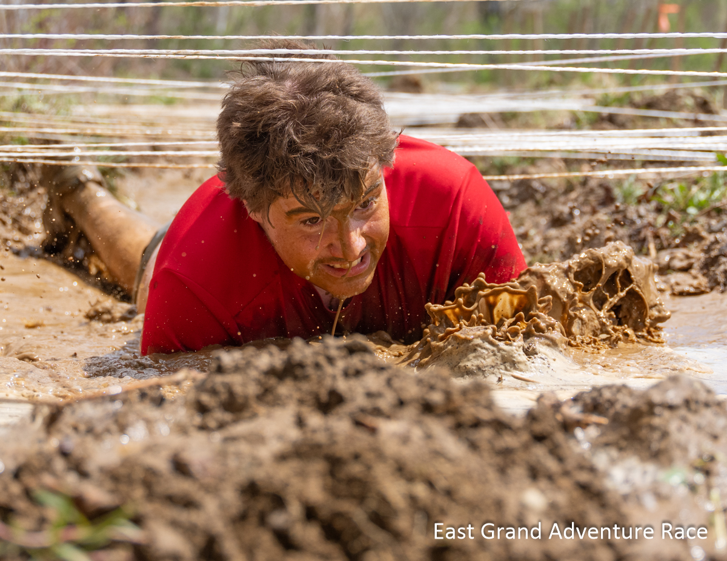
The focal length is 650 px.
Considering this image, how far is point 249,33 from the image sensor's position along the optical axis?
49.5 feet

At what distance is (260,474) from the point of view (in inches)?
32.0

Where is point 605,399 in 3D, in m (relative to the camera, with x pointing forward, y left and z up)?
(1.13, -0.42, -0.20)

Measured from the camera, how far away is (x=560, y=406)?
44.6 inches

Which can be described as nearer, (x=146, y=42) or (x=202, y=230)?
(x=202, y=230)

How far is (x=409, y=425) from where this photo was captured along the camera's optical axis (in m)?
0.89

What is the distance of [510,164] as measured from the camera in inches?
205

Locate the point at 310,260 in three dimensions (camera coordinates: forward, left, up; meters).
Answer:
(2.20, 0.18, 0.07)

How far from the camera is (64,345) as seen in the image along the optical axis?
3.01m

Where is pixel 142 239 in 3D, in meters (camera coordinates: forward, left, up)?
(3.66, 1.24, 0.23)

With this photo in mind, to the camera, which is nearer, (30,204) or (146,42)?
(30,204)

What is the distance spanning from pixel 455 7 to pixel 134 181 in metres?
17.2

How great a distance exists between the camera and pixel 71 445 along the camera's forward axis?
0.89 metres

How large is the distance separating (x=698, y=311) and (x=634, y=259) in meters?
0.84

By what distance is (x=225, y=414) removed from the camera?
1007mm

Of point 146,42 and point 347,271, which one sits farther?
point 146,42

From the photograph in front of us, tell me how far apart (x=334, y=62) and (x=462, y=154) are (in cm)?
304

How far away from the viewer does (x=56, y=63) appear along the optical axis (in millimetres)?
7348

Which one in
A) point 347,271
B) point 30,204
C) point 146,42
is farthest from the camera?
point 146,42

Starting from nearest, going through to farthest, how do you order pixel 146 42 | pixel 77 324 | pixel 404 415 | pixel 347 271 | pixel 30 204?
pixel 404 415
pixel 347 271
pixel 77 324
pixel 30 204
pixel 146 42

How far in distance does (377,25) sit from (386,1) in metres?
18.5

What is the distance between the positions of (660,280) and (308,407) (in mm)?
3011

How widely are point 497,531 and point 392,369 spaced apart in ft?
1.07
